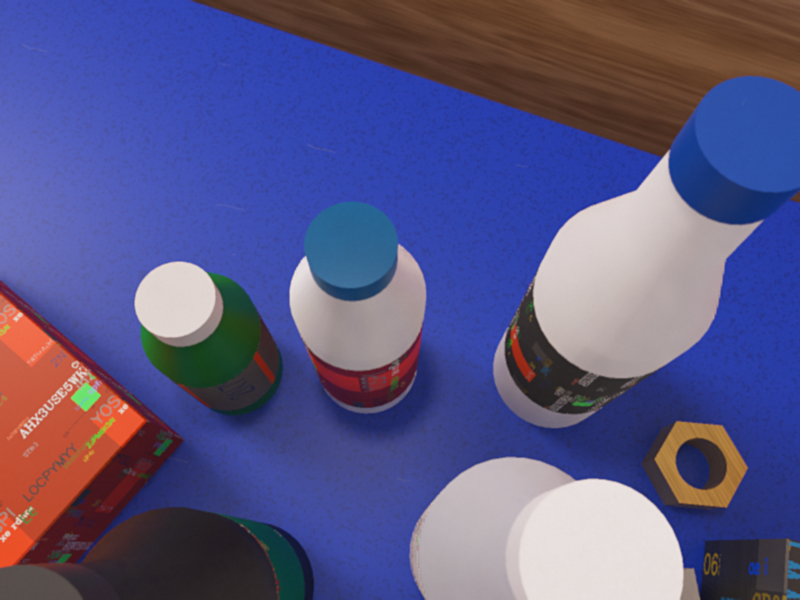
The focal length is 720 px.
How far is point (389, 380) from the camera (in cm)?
31.3
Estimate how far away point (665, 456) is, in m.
0.347
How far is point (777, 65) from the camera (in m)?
0.444
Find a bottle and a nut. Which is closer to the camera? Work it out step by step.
Bottle: pixel (650, 258), depth: about 20.3 cm
Nut: pixel (715, 455), depth: about 35.6 cm
Depths: 20.3 < 35.6
Answer: bottle
